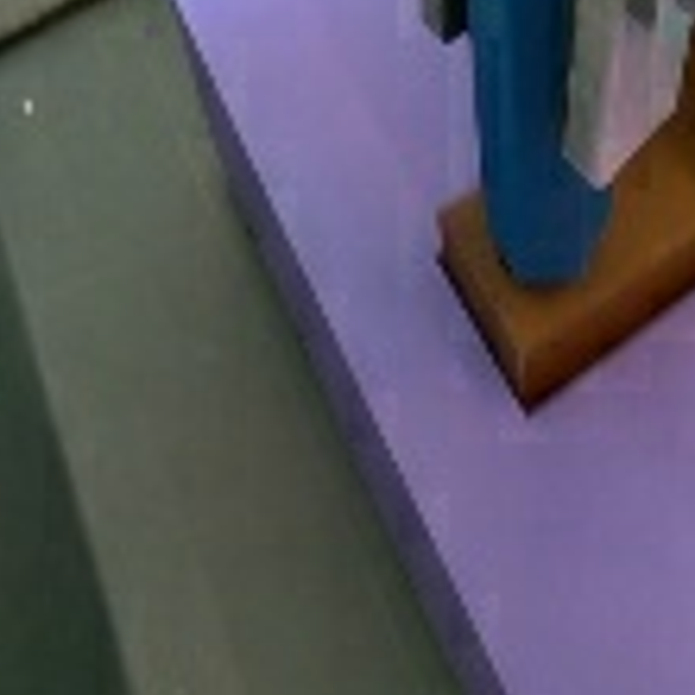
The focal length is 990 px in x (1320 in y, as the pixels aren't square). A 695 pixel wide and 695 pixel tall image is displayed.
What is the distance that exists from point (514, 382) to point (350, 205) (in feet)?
0.161

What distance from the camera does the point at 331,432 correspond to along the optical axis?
0.245 m

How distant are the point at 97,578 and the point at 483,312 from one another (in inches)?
4.36

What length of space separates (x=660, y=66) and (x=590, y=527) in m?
0.063

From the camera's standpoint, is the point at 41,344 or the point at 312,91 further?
the point at 41,344

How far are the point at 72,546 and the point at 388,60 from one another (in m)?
0.110

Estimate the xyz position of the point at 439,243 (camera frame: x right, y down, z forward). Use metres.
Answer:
(0.018, -0.016, 0.195)

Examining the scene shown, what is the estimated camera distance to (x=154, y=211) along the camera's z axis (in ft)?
0.944

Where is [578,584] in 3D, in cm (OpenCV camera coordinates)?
(3.8, 2.9, 16.0)

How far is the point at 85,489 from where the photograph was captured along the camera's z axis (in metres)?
0.251

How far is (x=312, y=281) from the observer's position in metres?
0.197

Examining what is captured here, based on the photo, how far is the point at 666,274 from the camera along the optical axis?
6.94 inches

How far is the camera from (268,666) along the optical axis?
0.222m

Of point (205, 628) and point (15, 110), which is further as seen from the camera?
point (15, 110)

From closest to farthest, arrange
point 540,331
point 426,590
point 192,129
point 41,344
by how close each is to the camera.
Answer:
point 540,331
point 426,590
point 41,344
point 192,129

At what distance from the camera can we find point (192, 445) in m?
0.251

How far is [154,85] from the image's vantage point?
312 millimetres

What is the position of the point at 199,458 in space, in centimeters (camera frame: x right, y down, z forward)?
(-3.5, 2.0, 24.9)

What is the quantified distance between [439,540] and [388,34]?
3.80 inches

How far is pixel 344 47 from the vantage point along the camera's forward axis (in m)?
0.225

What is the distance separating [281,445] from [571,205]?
106 millimetres

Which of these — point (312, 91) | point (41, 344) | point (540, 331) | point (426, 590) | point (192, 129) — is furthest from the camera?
point (192, 129)

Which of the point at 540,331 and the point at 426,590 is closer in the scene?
the point at 540,331
